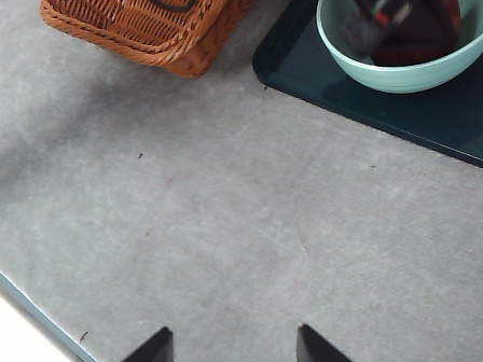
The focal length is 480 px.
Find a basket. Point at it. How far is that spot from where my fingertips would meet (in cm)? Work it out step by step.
Where the fingertips would meet: at (236, 342), depth ~ 12.3 cm
Basket: at (138, 17), depth ~ 48.3 cm
Forward = object depth - fingertip depth = 48.3 - 12.3 = 36.0 cm
Right of the fingertips ~ -9.4 cm
Down from the fingertips ~ -23.6 cm
Total distance = sqrt(forward**2 + right**2 + down**2) = sqrt(36.0**2 + (-9.4)**2 + (-23.6)**2) = 44.1 cm
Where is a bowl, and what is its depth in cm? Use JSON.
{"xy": [413, 71], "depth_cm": 29.7}
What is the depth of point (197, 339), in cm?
34.1
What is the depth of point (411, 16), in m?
0.304
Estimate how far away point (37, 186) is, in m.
0.456
